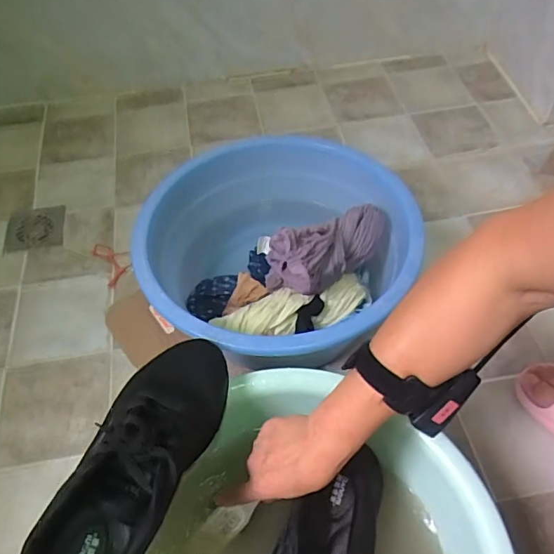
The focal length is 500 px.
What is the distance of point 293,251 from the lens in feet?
1.873

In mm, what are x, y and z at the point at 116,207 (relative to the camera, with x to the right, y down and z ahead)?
(-293, -125, 915)

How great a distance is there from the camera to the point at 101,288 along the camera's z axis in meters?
0.795

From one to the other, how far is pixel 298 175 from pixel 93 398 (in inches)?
17.29

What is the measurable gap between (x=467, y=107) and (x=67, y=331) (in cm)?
91.4

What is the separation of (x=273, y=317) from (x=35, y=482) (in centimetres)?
36.3

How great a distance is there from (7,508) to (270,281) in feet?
1.398

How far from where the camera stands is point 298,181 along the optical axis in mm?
769

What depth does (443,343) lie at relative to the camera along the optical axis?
1.227 ft

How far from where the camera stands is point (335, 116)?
105.3cm

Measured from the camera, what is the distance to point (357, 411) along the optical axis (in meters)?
0.406

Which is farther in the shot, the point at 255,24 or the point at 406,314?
the point at 255,24

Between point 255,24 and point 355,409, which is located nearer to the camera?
point 355,409

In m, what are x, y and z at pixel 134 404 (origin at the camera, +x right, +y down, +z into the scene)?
(-0.130, 0.116, 0.446)

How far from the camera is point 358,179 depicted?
2.475 feet

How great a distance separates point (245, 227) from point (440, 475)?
1.563 ft

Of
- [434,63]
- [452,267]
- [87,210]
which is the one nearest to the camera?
[452,267]

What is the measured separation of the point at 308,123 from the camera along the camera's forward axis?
3.500ft

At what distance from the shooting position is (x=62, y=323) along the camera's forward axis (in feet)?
2.520

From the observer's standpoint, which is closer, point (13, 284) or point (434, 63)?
point (13, 284)

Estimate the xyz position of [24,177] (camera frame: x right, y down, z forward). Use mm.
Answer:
(-486, -190, 969)

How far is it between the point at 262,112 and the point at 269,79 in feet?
0.311

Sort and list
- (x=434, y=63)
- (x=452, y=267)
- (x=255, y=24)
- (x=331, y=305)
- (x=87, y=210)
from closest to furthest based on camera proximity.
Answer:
(x=452, y=267) < (x=331, y=305) < (x=87, y=210) < (x=255, y=24) < (x=434, y=63)
